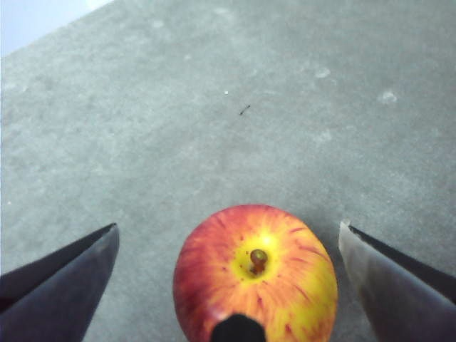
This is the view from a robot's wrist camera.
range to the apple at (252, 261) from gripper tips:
1.5cm
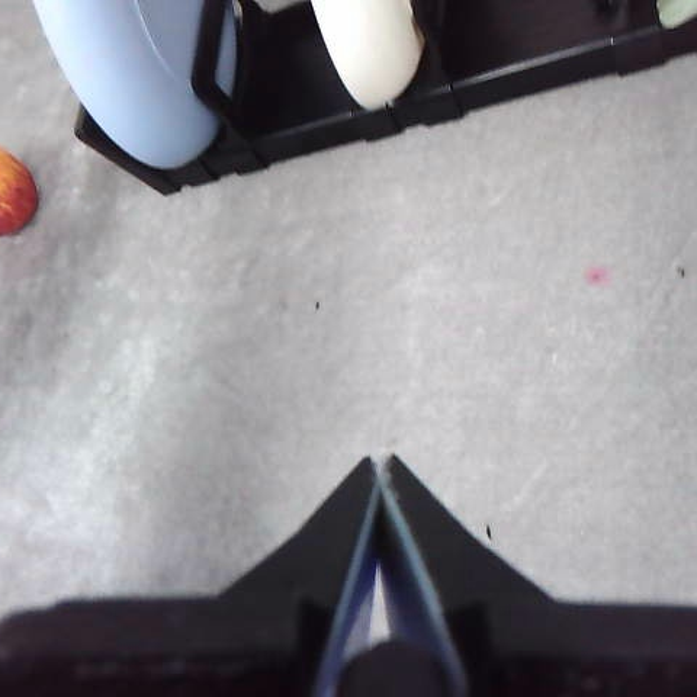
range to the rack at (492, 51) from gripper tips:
32.2cm
